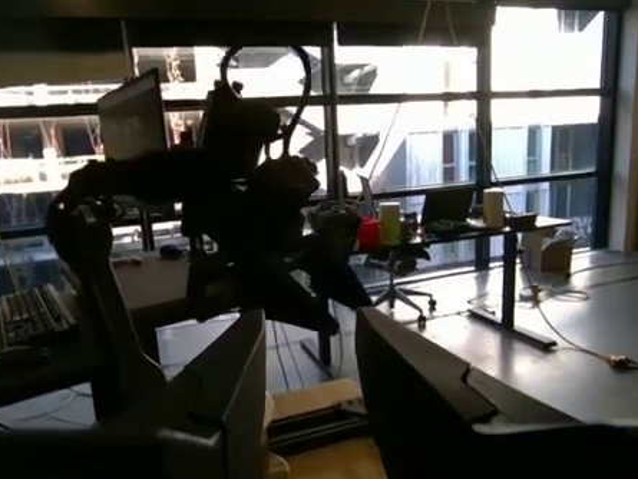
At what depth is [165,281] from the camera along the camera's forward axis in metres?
1.172

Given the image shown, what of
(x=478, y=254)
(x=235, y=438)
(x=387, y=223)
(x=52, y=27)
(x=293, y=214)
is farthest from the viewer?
(x=478, y=254)

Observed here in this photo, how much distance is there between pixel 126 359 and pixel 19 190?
10.234 feet

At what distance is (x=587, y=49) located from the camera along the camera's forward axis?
483.7 cm

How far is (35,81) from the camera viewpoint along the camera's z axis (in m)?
2.973

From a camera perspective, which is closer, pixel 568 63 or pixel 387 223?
pixel 387 223

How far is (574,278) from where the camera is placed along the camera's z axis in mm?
4325

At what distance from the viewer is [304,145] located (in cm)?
382.4

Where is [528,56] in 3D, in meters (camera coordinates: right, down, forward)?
(1.962, -1.727, 4.597)

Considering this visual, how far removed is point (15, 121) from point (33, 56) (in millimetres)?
452

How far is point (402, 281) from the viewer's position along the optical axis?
4114mm

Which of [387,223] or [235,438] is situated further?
[387,223]

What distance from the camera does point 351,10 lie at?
3738mm

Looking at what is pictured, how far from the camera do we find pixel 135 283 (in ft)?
3.851

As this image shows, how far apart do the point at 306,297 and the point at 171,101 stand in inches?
132.99

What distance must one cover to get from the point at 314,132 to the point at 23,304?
2.977 meters

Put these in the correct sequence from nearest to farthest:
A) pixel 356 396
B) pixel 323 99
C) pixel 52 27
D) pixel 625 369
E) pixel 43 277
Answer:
1. pixel 356 396
2. pixel 625 369
3. pixel 52 27
4. pixel 43 277
5. pixel 323 99

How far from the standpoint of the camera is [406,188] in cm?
427.5

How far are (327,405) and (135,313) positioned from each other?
18.04 inches

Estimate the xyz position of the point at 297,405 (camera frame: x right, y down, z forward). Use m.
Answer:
(-0.039, 0.292, 0.814)

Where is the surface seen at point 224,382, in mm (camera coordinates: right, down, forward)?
(-14, 21, 68)

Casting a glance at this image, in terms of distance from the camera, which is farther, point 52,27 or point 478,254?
point 478,254

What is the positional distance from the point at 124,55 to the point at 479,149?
321.3cm
